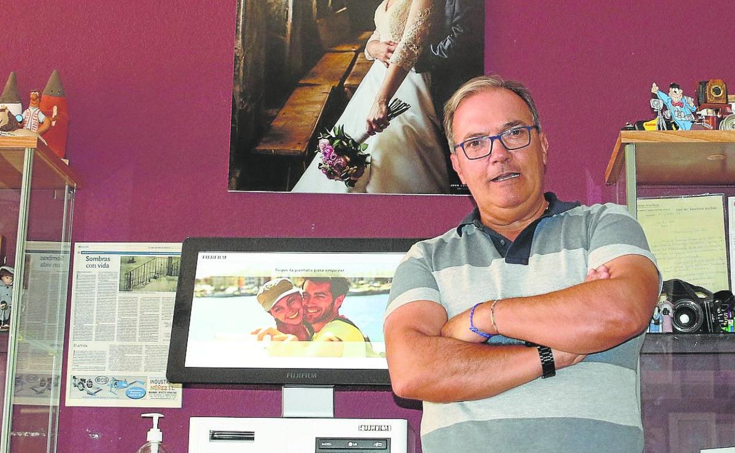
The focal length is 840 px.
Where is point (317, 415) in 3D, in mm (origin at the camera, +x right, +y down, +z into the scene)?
(-122, 461, 2041)

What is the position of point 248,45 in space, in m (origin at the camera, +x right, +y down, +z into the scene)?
(-0.36, -0.55, 2.54)

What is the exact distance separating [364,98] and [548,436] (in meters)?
1.37

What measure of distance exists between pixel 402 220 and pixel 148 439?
0.92 meters

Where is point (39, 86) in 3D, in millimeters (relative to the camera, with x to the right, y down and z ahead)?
(-985, -422, 2521)

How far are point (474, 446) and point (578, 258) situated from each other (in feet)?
1.31

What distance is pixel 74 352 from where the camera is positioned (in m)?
2.37

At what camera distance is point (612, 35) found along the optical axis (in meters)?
2.53

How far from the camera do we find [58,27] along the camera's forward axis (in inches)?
101

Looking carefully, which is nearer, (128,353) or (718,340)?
(718,340)

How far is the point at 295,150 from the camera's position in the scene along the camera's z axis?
8.13 ft

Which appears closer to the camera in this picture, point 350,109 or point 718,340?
point 718,340

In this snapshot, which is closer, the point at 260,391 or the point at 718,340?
the point at 718,340

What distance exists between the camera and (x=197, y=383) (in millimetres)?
2146

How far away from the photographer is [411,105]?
2504mm

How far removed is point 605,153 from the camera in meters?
2.46

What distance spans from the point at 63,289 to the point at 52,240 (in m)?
0.16

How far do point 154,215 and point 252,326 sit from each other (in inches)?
21.1

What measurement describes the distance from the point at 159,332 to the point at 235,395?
0.93 feet

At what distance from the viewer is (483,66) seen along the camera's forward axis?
2521mm

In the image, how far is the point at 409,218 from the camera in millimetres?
2453
